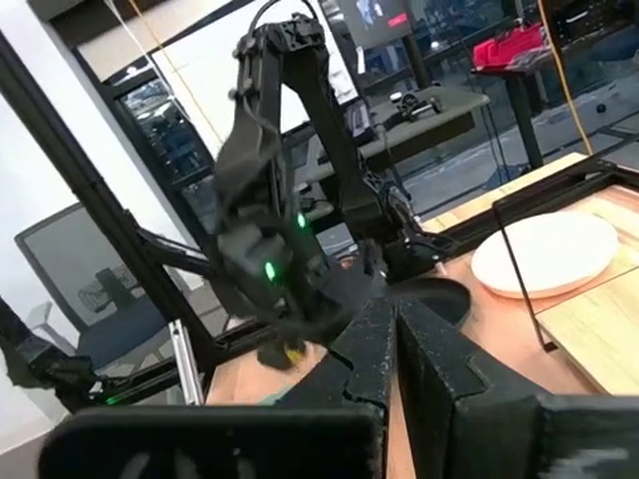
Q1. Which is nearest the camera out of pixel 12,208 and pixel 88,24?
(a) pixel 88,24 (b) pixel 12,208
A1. (b) pixel 12,208

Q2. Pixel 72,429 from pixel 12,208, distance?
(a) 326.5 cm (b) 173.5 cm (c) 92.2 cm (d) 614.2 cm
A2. (a) 326.5 cm

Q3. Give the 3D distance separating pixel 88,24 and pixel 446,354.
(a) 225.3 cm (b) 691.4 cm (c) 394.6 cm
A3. (c) 394.6 cm

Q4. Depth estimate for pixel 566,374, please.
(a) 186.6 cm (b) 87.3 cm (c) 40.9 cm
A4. (c) 40.9 cm

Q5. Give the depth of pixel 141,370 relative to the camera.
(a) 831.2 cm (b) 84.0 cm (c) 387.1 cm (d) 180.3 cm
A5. (b) 84.0 cm

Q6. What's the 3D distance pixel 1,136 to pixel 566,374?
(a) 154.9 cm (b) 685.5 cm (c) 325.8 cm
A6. (c) 325.8 cm

